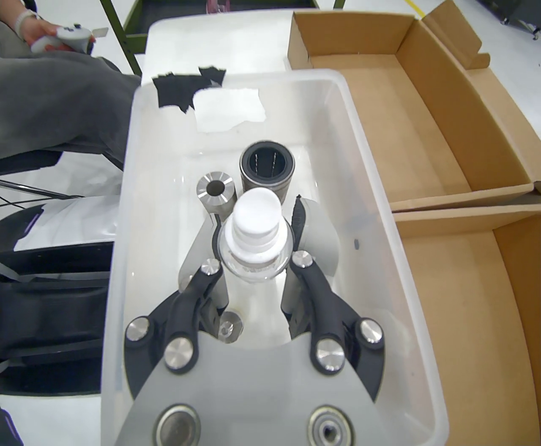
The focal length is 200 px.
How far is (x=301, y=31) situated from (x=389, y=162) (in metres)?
0.25

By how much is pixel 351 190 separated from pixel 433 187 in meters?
0.17

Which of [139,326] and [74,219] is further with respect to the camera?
[74,219]

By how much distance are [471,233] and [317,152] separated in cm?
22.2

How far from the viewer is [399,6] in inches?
65.01

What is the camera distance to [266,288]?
8.59 inches

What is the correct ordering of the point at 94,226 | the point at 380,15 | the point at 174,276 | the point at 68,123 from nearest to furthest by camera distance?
the point at 174,276 → the point at 380,15 → the point at 68,123 → the point at 94,226

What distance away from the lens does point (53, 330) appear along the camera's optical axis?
42.7cm

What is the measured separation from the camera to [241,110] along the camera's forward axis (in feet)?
0.71

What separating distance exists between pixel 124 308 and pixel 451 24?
60.0 centimetres

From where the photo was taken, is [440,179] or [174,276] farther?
[440,179]

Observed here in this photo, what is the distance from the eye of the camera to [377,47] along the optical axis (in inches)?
13.19

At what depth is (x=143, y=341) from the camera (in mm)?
65

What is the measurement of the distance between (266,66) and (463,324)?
0.45 metres

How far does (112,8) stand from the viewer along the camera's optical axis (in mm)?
483

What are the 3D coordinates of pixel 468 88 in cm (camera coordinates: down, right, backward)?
(-17.1, 27.7, -24.4)

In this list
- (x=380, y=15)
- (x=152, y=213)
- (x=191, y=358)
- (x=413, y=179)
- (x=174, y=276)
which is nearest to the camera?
(x=191, y=358)

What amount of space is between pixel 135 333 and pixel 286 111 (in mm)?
233

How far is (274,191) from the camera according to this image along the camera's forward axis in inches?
7.44

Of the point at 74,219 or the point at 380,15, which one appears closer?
the point at 380,15

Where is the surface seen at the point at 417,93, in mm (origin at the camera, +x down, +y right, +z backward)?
(-204, 258, -317)

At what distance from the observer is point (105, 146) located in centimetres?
45.1

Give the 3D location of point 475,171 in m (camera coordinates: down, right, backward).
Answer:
(-0.059, 0.285, -0.250)
